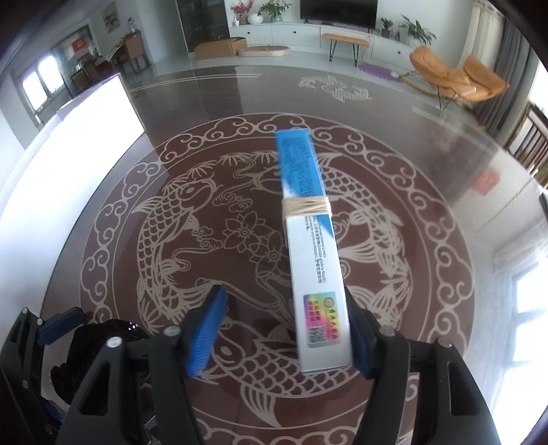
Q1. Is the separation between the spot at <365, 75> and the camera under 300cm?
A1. Yes

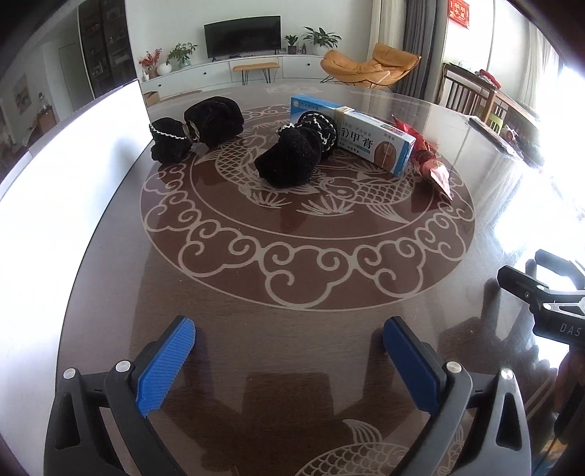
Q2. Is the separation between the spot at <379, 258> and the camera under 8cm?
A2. No

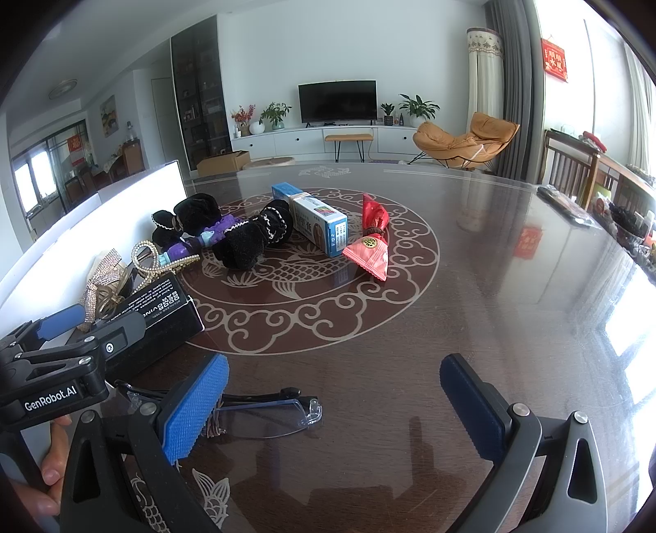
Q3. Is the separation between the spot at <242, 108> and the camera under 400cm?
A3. Yes

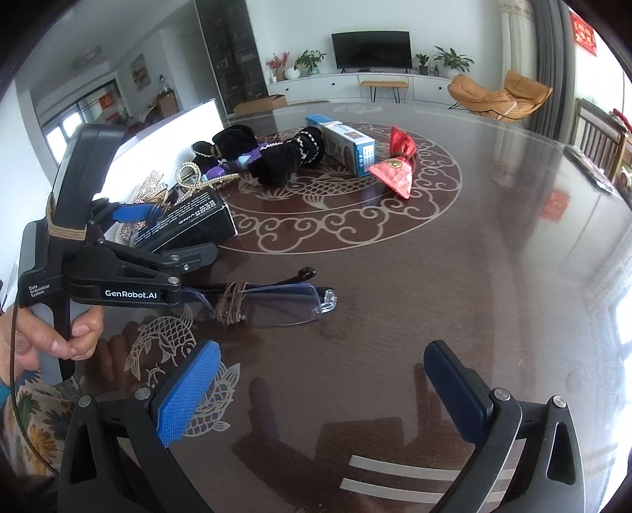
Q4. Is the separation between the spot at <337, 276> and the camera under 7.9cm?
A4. No

